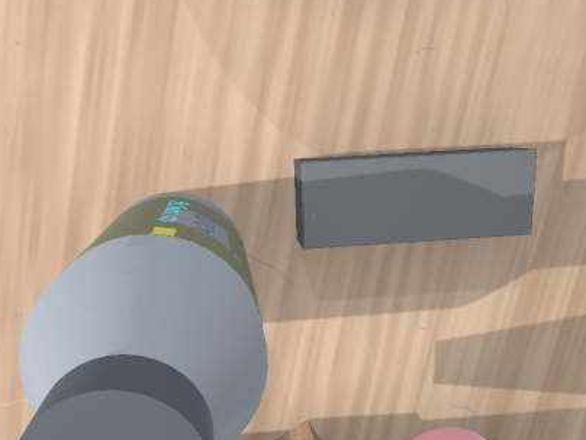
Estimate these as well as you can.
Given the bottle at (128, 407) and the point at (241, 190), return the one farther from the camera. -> Farther: the point at (241, 190)
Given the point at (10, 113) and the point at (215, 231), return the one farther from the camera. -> Farther: the point at (10, 113)
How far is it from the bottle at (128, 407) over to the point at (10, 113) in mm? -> It comes to 155mm.
